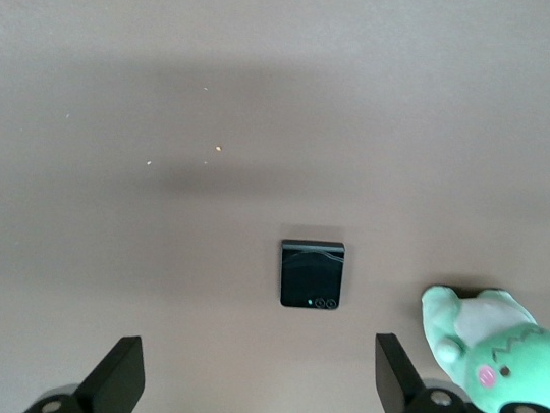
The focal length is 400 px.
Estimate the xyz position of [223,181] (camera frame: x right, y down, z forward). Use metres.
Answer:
(-0.057, -0.028, 0.438)

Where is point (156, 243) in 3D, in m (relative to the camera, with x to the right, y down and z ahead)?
(-0.141, 0.043, 0.473)

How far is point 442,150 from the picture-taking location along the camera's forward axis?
40.5 centimetres

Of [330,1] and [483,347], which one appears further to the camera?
[330,1]

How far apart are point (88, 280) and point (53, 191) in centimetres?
12.0

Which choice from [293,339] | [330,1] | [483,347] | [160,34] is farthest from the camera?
[293,339]

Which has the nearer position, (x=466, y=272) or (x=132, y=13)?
(x=132, y=13)

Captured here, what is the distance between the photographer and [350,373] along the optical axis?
516 millimetres

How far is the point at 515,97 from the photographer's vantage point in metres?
0.379

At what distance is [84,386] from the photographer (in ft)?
0.384

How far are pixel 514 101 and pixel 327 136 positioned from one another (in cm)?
18.9

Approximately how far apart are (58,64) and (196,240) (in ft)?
0.775

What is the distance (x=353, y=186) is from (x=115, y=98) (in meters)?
0.271

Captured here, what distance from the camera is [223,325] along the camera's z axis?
1.663 feet

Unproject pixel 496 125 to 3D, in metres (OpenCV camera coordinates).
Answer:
(0.225, -0.082, 0.391)

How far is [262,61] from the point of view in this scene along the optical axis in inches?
15.37

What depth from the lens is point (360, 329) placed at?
0.491 m

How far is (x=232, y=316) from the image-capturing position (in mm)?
500

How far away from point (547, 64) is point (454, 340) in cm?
28.4

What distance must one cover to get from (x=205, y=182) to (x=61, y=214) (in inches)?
7.15

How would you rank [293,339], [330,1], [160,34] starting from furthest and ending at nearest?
[293,339] → [160,34] → [330,1]

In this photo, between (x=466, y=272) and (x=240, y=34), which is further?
(x=466, y=272)

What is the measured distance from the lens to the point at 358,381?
1.706 feet
